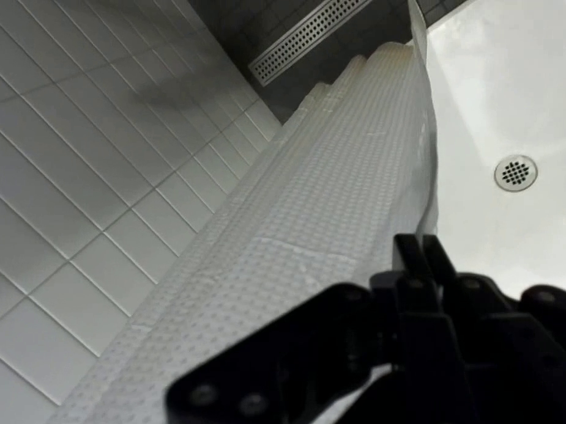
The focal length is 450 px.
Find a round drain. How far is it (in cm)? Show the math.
Location: (516, 172)
Endpoints: (510, 155), (520, 191)
Apparent span = √((520 - 510)² + (191 - 155)²) = 37 px
Real span ≈ 11.3 cm
Distance from the camera = focal length × real span / apparent span = 450 × 11.3 / 37 = 137.4 cm
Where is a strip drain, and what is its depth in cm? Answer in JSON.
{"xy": [307, 40], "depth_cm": 120.1}
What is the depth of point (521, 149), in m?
1.247
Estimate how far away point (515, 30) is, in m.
1.095
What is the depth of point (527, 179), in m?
1.287
